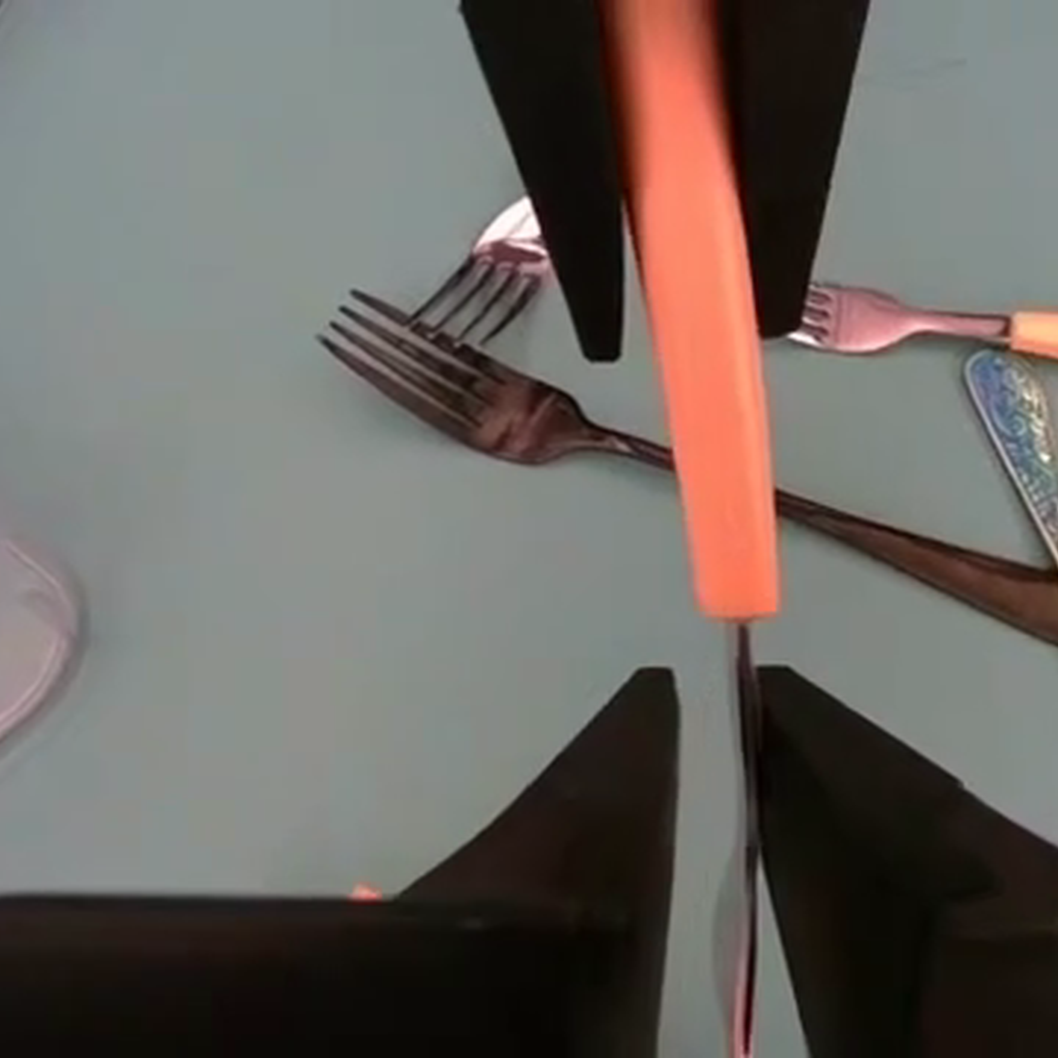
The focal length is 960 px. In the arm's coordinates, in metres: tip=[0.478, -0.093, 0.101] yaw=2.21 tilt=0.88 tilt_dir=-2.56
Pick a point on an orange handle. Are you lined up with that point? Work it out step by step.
Orange handle: at (697, 383)
Going straight down, the gripper lands at: (639, 880)
Gap right in the image: about -0.004 m
Gap up in the image: about 0.024 m
Image right, in the arm's axes = (cos(yaw), sin(yaw)) = (cos(2.21), sin(2.21)) = (-0.597, 0.803)
Image up, in the arm's axes = (-sin(yaw), cos(yaw)) = (-0.803, -0.597)
Move = gap right * image right + gap up * image up = -0.004 * (-0.597, 0.803) + 0.024 * (-0.803, -0.597) = (-0.017, -0.018) m
Target = tip + move = (0.478, -0.093) + (-0.017, -0.018) = (0.461, -0.111) m
Distance to move = sqrt((-0.017)^2 + (-0.018)^2) = 0.025 m
Lined up (within 0.02 m)? 0.025 >= 0.02, so no
